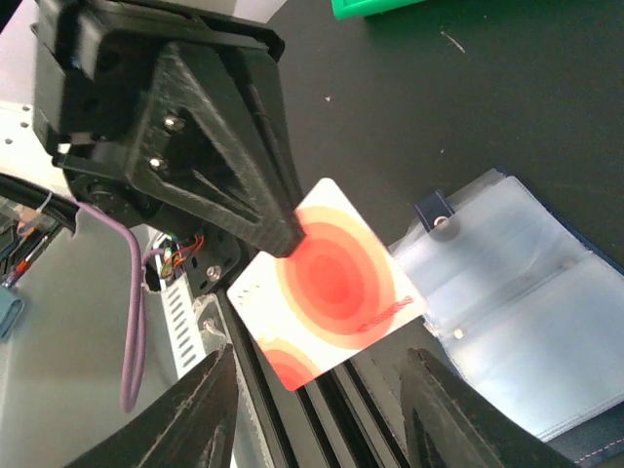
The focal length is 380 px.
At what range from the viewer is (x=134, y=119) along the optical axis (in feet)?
0.517

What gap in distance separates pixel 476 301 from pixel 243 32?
0.637 feet

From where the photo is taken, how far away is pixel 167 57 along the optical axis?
5.07 inches

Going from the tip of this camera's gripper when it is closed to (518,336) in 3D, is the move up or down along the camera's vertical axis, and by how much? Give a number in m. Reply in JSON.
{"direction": "down", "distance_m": 0.023}

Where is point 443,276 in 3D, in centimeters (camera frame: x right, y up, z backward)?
(8.7, -2.7, -24.6)

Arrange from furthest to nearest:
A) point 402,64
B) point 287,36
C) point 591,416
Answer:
point 287,36 → point 402,64 → point 591,416

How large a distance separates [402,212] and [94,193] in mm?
253

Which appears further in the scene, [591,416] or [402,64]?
[402,64]

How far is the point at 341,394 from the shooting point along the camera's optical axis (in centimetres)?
26.5

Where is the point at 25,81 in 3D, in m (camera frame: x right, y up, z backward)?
(-0.400, 0.218, -0.535)

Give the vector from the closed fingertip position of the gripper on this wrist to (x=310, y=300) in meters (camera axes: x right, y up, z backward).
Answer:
(-0.002, 0.008, -0.053)

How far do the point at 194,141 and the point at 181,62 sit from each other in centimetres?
3.4

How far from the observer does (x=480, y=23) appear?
0.323 metres

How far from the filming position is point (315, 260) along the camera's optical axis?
141 millimetres

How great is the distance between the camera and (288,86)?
0.457m

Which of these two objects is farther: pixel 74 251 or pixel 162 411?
pixel 74 251

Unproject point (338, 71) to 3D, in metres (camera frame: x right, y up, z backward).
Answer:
(0.033, 0.177, -0.411)

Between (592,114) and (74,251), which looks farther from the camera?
(74,251)

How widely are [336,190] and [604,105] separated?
21.9 centimetres

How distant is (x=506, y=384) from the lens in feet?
0.671

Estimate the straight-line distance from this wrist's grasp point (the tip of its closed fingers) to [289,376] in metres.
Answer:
0.076

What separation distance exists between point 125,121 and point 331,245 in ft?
0.337

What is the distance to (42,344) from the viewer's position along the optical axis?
56.2cm

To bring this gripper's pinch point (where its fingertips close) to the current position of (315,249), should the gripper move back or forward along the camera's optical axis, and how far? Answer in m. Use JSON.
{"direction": "forward", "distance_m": 0.044}

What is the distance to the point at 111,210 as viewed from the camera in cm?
33.9

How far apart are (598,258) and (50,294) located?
28.26 inches

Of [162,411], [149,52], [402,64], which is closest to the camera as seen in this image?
[162,411]
